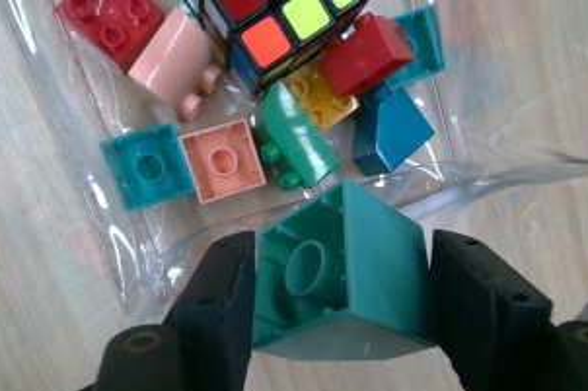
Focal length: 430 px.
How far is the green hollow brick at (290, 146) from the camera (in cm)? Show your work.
True size: about 4.4 cm
Edge pixels: (259, 104), (317, 183)
Apparent size = sqrt((317 - 259)^2 + (183 - 104)^2) = 98 px
Depth = focal length * true size / apparent size = 430 * 4.4 / 98 = 19.3 cm
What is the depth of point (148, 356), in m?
0.06
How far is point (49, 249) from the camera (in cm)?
20.1
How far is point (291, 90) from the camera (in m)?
0.20
